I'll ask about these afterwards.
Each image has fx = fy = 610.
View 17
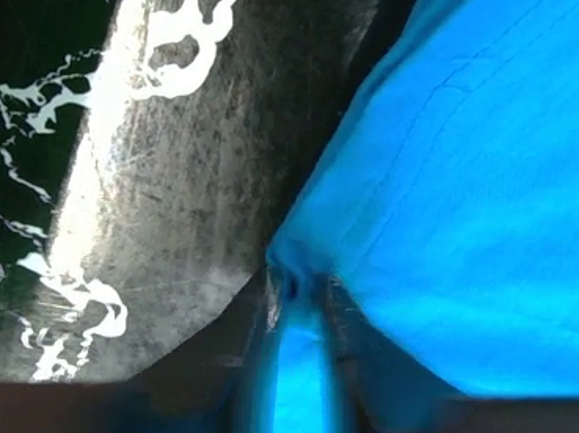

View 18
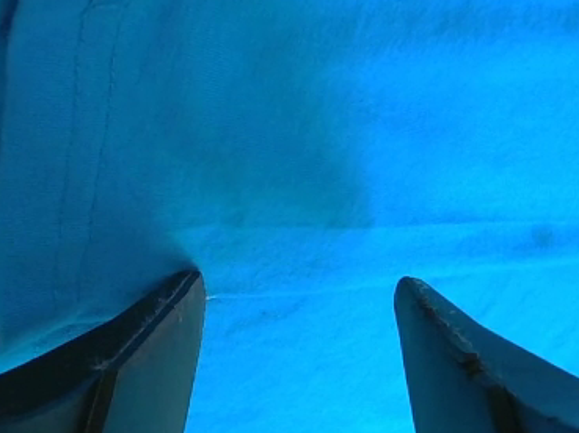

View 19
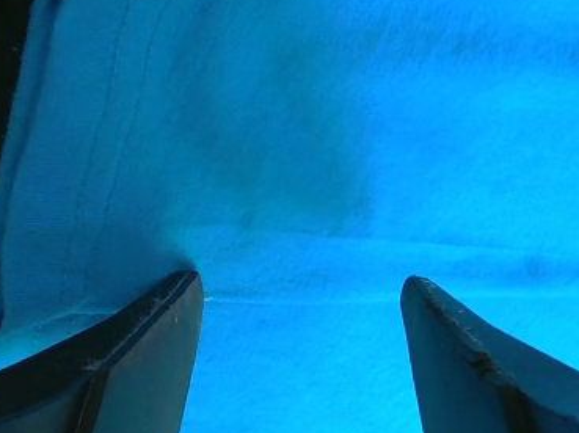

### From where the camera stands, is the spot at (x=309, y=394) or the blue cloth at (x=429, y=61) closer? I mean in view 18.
The blue cloth at (x=429, y=61).

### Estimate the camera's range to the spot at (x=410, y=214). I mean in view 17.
145 millimeters.

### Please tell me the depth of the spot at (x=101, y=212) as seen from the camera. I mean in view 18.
132 millimeters.

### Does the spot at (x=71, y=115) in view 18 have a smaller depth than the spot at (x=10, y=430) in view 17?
No.

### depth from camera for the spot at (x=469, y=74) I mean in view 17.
131 millimeters.

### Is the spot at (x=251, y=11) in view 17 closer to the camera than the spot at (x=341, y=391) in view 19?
Yes.

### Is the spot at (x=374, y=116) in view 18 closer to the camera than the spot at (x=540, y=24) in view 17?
No.

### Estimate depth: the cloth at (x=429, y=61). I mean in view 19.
147 millimeters.

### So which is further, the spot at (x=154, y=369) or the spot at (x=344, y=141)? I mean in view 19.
The spot at (x=344, y=141).

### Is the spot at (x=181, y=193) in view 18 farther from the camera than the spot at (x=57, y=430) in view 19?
Yes.

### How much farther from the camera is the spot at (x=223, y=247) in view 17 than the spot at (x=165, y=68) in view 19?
28 millimeters.

